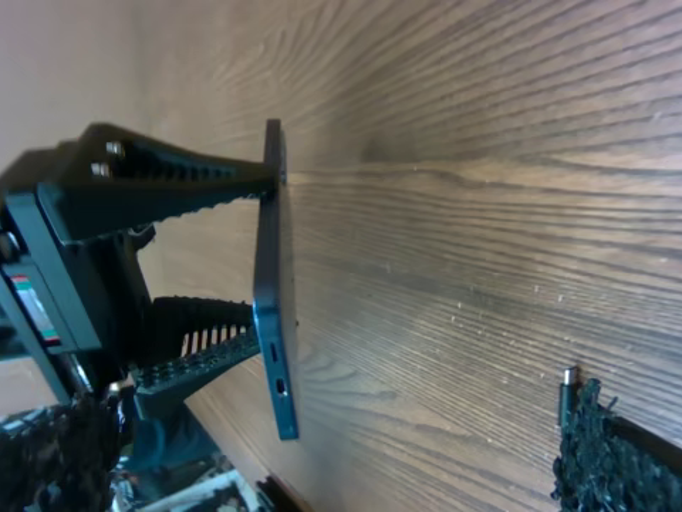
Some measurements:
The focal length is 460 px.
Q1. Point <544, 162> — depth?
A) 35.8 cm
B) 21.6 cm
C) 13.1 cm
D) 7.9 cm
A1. B

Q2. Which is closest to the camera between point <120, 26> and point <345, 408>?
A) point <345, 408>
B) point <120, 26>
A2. A

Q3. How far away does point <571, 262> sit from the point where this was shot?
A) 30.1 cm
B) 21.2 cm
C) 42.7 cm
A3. B

